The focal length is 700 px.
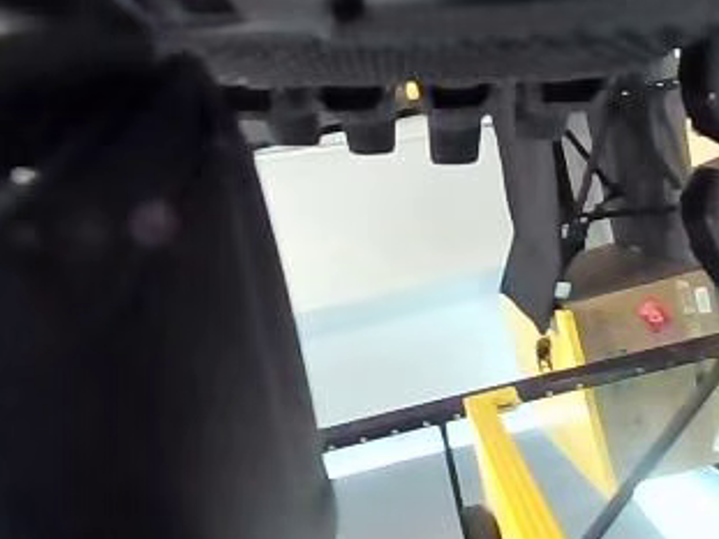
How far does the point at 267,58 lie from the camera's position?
0.068 meters

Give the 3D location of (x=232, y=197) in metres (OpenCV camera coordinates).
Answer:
(-0.012, -0.007, 0.065)

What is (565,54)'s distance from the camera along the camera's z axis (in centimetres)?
7.0

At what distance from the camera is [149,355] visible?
0.053m

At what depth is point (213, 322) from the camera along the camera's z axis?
0.060 m

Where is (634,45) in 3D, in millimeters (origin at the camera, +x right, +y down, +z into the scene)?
(28, -22, 68)

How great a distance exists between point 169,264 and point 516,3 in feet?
0.122

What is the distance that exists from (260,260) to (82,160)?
0.075 ft

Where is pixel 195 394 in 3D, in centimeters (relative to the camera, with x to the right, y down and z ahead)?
(-1.3, 1.0, 5.7)

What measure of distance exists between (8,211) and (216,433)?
0.025 metres

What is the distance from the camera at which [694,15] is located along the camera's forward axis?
0.063m

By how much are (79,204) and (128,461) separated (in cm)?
1.9

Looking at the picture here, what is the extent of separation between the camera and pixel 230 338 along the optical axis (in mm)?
62

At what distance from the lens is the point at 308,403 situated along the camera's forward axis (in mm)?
77

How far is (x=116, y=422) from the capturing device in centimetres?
5.1

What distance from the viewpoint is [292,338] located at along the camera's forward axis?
7.5 centimetres

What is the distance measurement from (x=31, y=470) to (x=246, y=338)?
0.069ft
